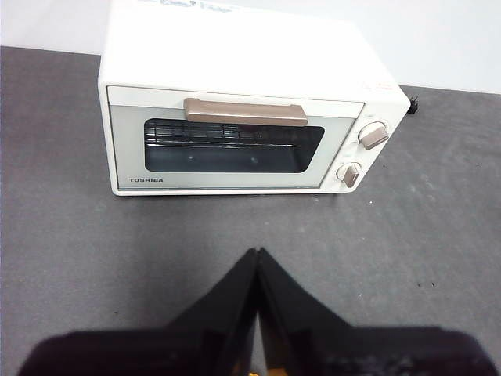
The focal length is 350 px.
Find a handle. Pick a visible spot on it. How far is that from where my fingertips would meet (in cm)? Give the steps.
Where the fingertips would meet: at (259, 274), depth ≈ 12.3 cm
Handle: at (204, 111), depth ≈ 36.1 cm
Forward = object depth - fingertip depth = 36.1 - 12.3 = 23.8 cm
Right of the fingertips ≈ -5.4 cm
Down from the fingertips ≈ -10.8 cm
Distance = sqrt(forward^2 + right^2 + down^2) = sqrt(23.8^2 + (-5.4)^2 + (-10.8)^2) = 26.7 cm
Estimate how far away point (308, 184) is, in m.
0.54
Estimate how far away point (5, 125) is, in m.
0.55
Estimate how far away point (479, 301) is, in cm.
52.5
